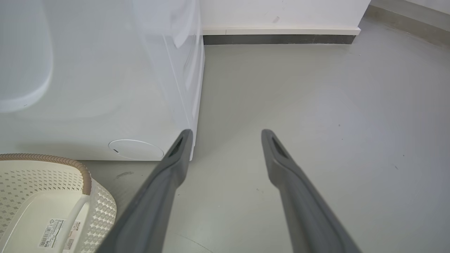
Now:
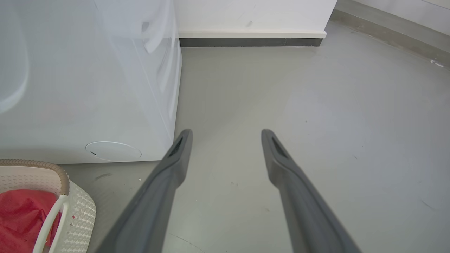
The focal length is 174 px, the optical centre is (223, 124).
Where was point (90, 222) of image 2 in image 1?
[111, 223]
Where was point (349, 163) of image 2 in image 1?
[389, 174]
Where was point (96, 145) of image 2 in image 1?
[119, 143]
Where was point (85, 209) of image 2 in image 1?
[106, 209]
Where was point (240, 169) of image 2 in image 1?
[266, 175]
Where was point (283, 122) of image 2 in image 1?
[313, 125]
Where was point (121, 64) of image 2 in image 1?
[149, 56]
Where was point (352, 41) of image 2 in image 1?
[389, 39]
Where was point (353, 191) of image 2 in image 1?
[394, 206]
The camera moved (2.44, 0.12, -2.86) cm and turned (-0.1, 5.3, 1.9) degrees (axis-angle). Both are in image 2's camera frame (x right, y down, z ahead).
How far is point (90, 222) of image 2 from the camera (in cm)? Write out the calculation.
Match in image 1: (111, 223)
Lens distortion: too large to triangulate
Estimated depth ≈ 35.6 cm
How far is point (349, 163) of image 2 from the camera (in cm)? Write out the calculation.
Match in image 1: (389, 174)
Lens distortion: too large to triangulate
Estimated depth ≈ 49.5 cm
